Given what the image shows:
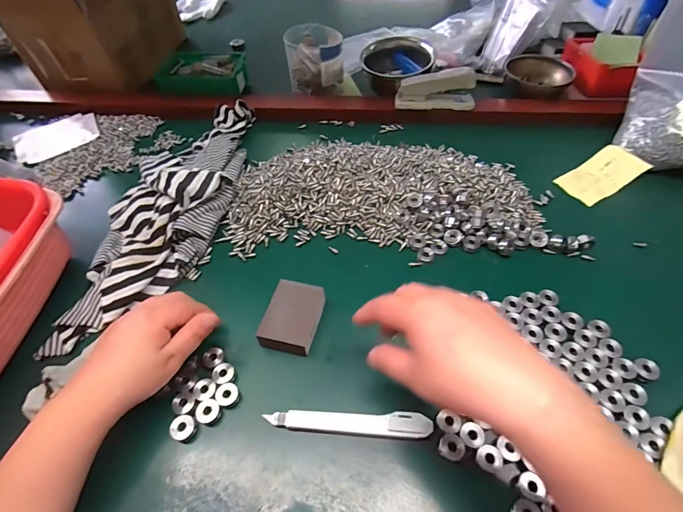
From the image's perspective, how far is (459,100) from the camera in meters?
0.576

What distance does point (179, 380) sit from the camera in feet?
1.090

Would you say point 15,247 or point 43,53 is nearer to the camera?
point 15,247

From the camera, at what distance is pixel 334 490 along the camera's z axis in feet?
0.941

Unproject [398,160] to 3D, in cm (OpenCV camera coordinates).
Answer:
(8.1, -13.6, 51.2)

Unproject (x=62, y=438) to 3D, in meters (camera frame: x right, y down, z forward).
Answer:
(-0.194, 0.127, 0.249)

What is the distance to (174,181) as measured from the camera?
436 millimetres

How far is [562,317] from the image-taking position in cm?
36.5

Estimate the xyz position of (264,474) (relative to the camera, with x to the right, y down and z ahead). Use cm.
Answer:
(-6.3, 18.0, 29.4)

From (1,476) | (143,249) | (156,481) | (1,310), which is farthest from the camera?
(143,249)

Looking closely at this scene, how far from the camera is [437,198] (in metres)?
0.453

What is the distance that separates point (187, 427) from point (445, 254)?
32.3 cm

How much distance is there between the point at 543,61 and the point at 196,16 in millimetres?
776

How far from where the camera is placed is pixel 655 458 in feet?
0.933

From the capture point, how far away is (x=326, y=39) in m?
0.658

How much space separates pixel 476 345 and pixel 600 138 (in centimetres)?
50.4

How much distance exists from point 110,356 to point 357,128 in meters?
0.475

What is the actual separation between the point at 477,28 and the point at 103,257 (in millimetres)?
766

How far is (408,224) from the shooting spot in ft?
1.483

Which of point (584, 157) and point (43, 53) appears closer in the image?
point (584, 157)

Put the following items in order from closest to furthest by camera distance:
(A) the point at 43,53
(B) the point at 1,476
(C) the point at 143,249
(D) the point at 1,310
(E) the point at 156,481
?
(B) the point at 1,476 → (E) the point at 156,481 → (D) the point at 1,310 → (C) the point at 143,249 → (A) the point at 43,53

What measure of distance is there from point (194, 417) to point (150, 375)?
58mm
